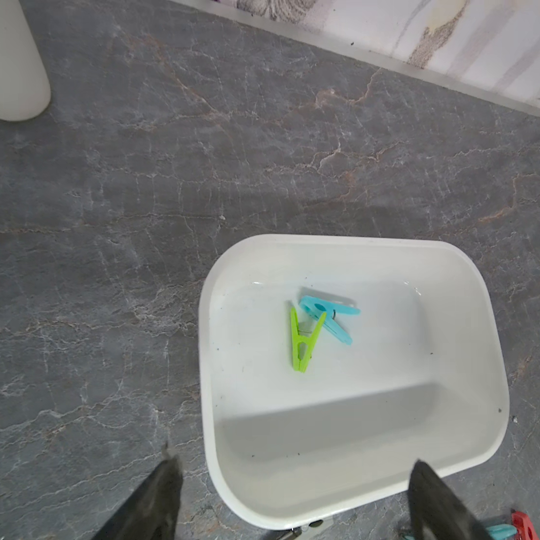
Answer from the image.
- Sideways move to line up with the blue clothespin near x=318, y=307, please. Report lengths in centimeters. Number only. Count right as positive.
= +2.4
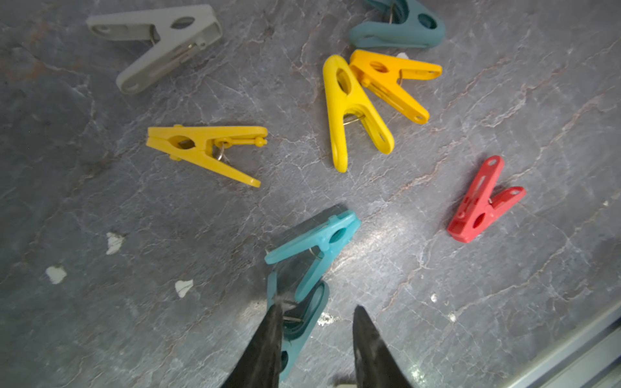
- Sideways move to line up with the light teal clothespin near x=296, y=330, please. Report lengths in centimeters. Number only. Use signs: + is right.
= -1.1
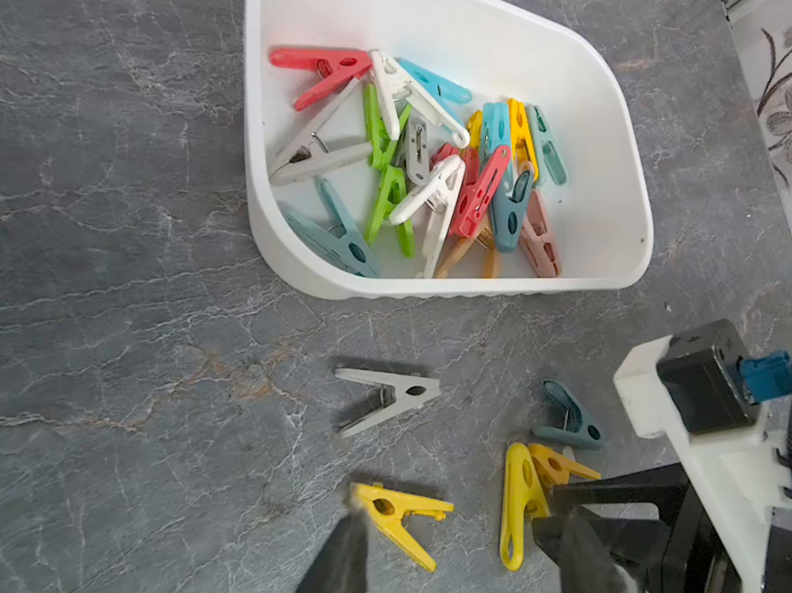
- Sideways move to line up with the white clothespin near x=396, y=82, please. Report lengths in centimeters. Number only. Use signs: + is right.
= -3.6
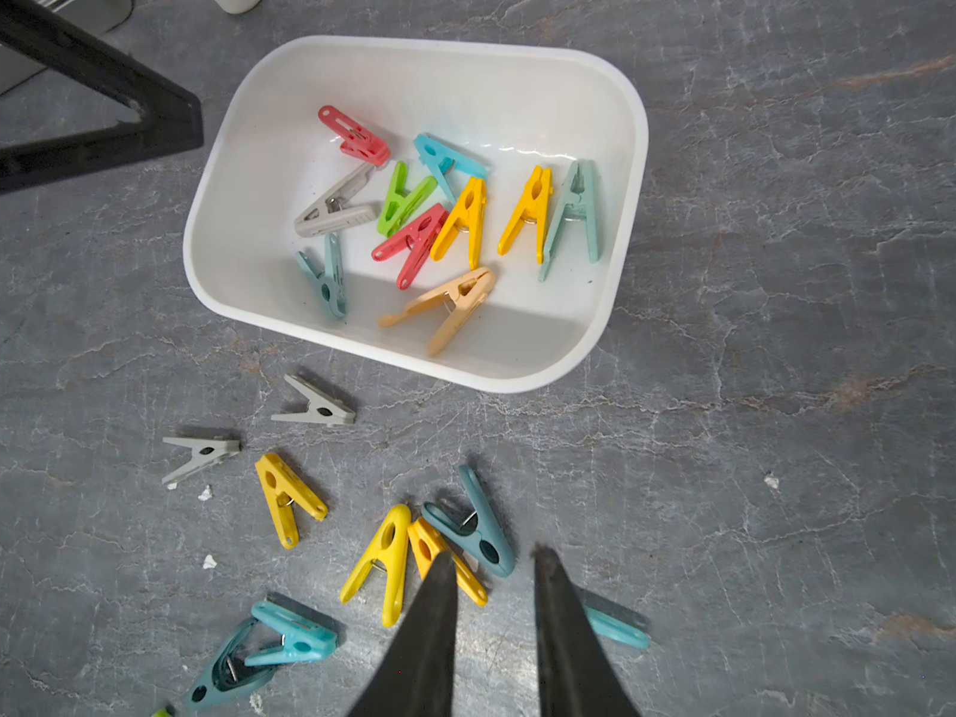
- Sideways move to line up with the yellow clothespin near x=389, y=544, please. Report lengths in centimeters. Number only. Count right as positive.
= -5.8
